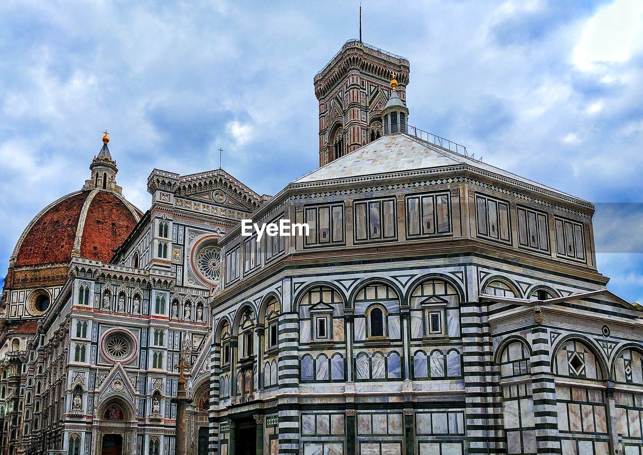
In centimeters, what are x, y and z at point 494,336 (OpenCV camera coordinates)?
(666, 418, 2858)

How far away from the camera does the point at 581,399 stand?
27094 millimetres

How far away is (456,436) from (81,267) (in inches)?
1415

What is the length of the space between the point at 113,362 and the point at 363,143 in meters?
36.5

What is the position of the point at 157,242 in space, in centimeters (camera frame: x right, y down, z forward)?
(-1326, 124, 6006)

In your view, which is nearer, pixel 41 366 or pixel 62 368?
pixel 62 368

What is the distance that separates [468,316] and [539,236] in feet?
20.1

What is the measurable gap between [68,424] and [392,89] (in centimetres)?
3155

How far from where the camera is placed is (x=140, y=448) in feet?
174

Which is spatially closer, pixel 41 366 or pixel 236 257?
pixel 236 257

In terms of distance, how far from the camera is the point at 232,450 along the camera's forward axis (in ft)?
109

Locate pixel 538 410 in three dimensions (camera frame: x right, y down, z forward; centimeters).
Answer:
(758, 639, 2598)

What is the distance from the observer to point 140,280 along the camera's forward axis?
189ft

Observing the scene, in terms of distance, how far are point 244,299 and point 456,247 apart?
1069 cm

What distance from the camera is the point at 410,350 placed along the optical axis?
2938cm

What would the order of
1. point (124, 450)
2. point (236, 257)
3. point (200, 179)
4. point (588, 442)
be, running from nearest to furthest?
point (588, 442)
point (236, 257)
point (124, 450)
point (200, 179)

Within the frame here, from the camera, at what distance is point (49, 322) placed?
6938cm

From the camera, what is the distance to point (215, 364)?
36281 mm

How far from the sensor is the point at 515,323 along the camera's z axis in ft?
90.8

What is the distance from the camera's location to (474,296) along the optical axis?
29234 millimetres

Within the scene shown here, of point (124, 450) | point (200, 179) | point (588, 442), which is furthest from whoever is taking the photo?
point (200, 179)

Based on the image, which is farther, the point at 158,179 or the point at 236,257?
the point at 158,179

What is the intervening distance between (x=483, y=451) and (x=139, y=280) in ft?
120
